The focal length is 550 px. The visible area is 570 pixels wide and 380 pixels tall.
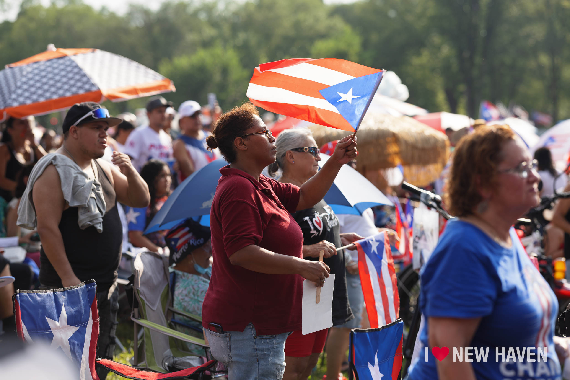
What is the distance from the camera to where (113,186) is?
3.74 meters

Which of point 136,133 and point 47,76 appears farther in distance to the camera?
point 136,133

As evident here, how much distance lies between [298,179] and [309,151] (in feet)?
0.66

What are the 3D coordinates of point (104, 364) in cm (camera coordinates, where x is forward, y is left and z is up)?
(307, 102, -98)

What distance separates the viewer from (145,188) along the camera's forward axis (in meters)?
3.85

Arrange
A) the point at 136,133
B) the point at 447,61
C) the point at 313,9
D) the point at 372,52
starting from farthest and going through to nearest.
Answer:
the point at 313,9 → the point at 372,52 → the point at 447,61 → the point at 136,133

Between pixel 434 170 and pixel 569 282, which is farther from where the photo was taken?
pixel 434 170

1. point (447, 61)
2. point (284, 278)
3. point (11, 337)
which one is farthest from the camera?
point (447, 61)

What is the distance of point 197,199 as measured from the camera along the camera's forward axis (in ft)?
12.6

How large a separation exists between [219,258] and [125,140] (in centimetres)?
552

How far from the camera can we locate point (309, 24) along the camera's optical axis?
61656mm

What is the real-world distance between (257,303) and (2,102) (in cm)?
392

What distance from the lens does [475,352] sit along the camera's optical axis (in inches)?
66.7

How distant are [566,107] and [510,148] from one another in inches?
2365

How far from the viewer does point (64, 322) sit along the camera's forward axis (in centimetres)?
289

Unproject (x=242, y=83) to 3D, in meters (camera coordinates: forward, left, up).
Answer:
(51.94, 4.00, 10.13)

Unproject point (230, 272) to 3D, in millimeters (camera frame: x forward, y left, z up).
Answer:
(2502, 250, -379)

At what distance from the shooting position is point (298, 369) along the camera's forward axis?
3.24 m

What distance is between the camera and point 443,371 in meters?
1.64

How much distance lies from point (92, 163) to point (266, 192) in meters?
1.52

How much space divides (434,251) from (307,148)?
1860 millimetres

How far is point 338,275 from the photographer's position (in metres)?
3.47
